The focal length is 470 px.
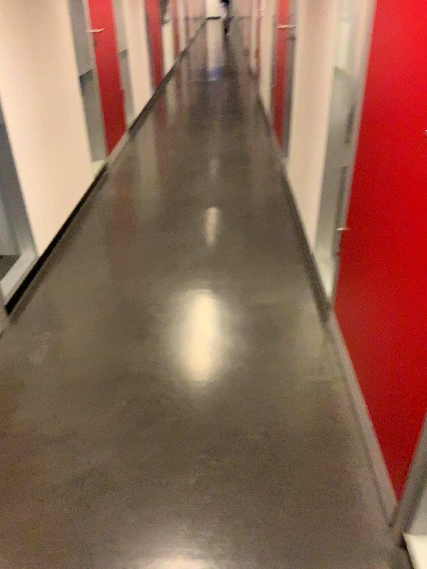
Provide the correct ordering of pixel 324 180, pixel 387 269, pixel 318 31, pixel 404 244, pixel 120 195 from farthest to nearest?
pixel 120 195
pixel 318 31
pixel 324 180
pixel 387 269
pixel 404 244

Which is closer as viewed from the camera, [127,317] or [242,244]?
[127,317]

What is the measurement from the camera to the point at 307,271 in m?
2.62

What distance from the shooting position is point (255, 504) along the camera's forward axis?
143 cm

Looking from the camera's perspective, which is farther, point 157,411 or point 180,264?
point 180,264

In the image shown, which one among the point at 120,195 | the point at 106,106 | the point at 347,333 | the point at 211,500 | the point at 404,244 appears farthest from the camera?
the point at 106,106

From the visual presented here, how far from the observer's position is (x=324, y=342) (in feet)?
6.75

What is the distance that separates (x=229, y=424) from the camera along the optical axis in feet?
5.57

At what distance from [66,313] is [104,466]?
95cm

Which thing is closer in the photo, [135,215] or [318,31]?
[318,31]

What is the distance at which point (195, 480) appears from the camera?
1.50 meters

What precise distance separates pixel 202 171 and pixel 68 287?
79.4 inches

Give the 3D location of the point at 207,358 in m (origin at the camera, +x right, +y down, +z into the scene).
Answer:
(-0.02, 0.34, 2.01)

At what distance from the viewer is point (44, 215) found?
2.75 m

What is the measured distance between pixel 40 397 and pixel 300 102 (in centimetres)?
197

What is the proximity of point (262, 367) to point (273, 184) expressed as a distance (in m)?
2.16

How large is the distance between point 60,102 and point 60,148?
0.31m

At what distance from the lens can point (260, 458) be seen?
157 cm

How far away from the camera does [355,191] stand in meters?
1.60

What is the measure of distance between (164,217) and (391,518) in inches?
94.4

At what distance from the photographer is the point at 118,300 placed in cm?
241

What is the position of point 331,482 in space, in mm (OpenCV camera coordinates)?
(372, 639, 1486)

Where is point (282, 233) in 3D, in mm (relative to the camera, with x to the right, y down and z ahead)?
(450, -290, 3057)
